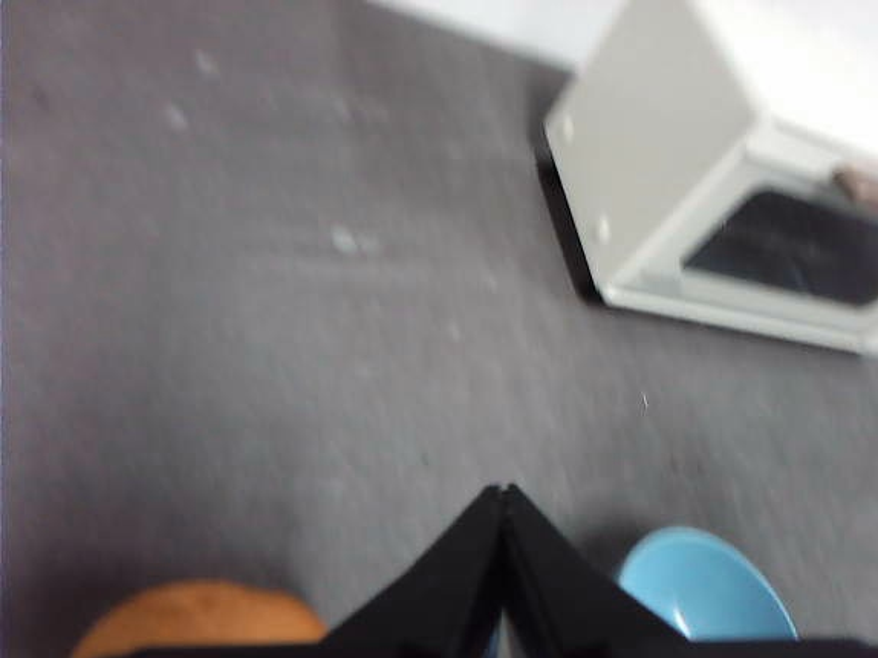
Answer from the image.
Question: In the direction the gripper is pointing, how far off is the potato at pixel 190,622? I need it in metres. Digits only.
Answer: 0.098

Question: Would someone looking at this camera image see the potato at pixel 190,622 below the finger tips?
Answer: yes

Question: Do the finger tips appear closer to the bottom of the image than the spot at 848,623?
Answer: no

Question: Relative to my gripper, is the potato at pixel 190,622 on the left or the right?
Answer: left

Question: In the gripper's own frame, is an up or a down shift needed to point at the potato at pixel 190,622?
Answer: down

